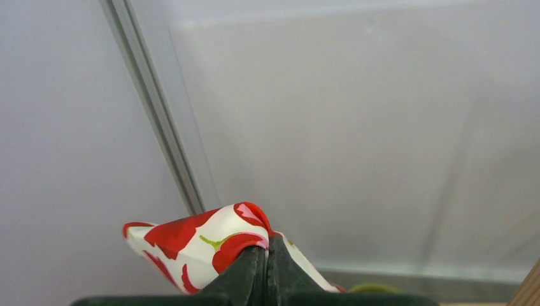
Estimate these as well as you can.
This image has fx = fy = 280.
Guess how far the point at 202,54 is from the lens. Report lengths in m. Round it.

0.46 meters.

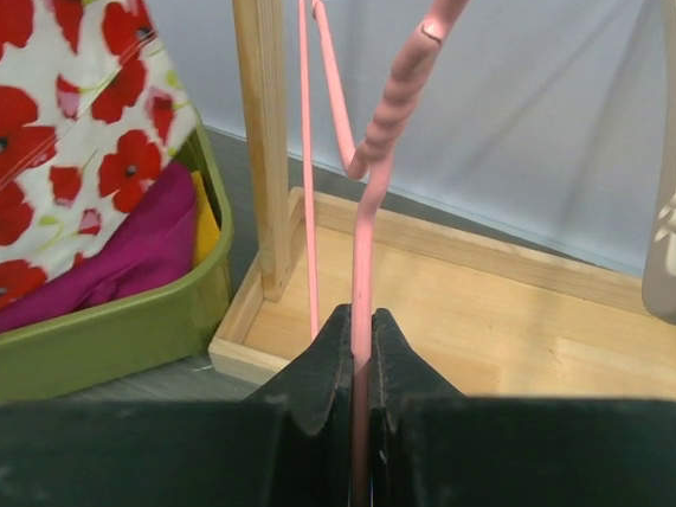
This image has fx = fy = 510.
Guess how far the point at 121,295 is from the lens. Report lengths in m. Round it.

0.42 meters.

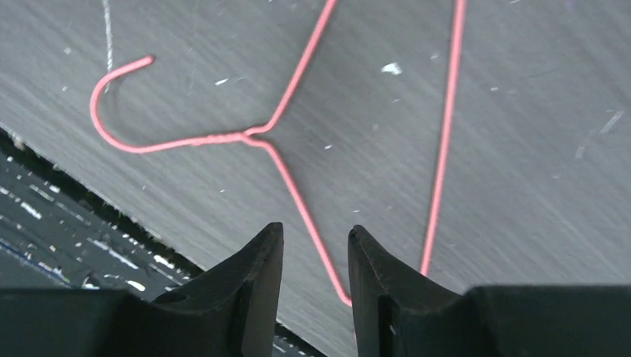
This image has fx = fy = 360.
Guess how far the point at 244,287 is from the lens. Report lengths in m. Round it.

0.08 meters.

